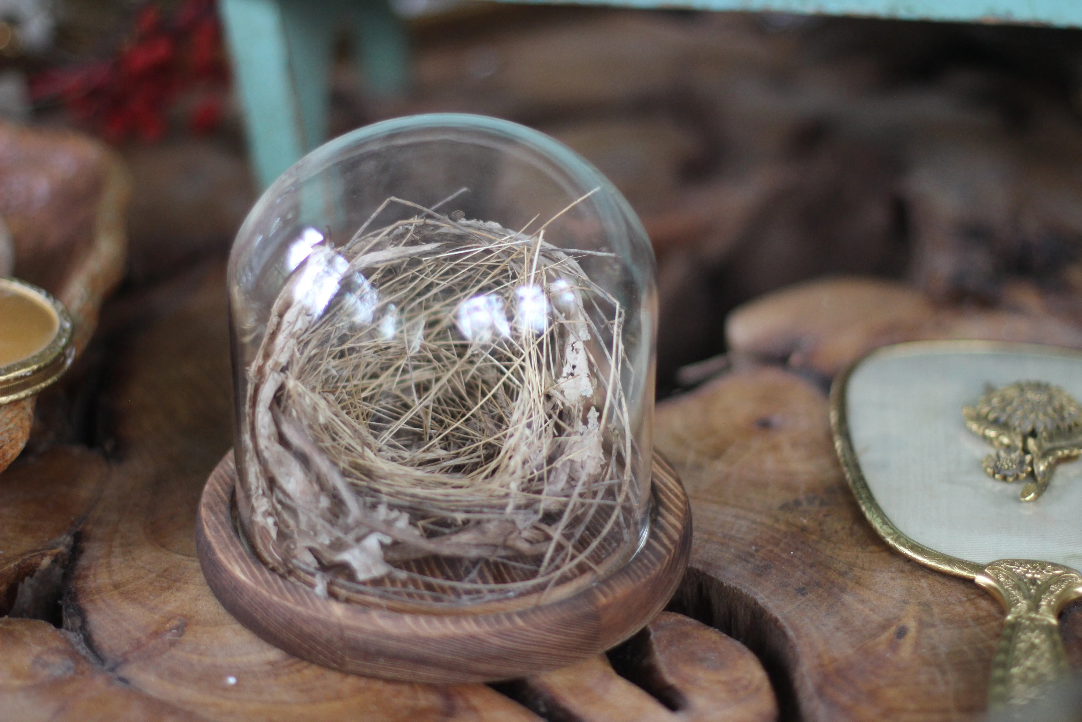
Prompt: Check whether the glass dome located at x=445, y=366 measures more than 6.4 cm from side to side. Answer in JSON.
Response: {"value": true}

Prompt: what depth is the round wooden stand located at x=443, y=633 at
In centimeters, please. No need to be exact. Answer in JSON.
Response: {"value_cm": 35}

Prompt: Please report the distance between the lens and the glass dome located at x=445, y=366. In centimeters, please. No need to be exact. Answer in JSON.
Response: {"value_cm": 42}

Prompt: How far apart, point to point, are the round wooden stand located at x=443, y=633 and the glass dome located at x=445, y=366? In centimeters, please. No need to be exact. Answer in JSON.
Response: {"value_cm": 10}

